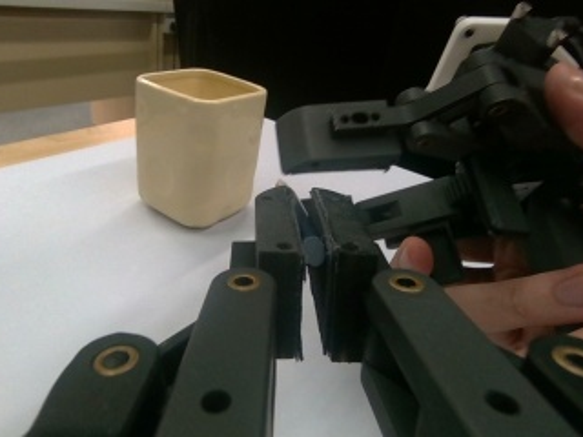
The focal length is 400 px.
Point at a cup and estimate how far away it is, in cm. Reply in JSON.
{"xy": [197, 148], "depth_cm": 28.9}
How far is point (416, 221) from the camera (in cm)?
18.5
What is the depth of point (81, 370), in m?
0.058
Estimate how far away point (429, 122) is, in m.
0.141
